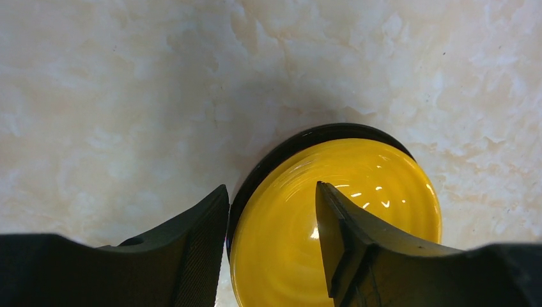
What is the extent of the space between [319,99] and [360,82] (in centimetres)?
3.6

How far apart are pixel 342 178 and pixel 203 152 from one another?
0.10 m

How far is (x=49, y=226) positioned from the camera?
7.41 inches

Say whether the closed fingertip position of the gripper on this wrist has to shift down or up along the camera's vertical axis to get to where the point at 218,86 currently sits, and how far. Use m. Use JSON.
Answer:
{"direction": "up", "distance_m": 0.065}

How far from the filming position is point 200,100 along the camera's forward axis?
0.622ft

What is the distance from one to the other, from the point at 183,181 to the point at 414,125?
19.5cm

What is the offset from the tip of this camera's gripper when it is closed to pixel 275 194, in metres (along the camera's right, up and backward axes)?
(0.000, -0.003, -0.004)

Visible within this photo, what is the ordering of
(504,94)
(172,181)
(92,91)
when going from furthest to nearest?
(504,94), (172,181), (92,91)

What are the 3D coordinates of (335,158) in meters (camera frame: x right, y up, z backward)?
(0.034, -0.003, -0.158)

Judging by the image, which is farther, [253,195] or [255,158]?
[255,158]

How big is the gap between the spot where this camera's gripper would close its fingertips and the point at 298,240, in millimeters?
47

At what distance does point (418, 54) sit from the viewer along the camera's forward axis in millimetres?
219

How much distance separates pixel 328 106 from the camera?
21.3cm

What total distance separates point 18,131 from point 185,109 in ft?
0.33

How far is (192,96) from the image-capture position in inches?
7.38

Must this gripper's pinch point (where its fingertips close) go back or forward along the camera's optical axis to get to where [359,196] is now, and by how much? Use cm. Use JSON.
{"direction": "forward", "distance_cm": 2.8}

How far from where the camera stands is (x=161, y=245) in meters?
0.07

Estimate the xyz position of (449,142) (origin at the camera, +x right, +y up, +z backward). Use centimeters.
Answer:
(15.9, 1.0, -25.0)

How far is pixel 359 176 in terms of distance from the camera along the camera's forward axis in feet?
0.56

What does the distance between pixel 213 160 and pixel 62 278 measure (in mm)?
170

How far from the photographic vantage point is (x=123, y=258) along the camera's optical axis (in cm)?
4.5

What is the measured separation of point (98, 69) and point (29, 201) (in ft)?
0.33

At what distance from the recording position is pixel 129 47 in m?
0.17

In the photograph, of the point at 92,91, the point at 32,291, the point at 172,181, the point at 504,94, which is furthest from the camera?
the point at 504,94

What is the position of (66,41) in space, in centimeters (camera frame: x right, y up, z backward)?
(-12.5, 6.7, -16.2)

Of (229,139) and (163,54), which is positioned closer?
(163,54)

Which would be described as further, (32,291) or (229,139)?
(229,139)
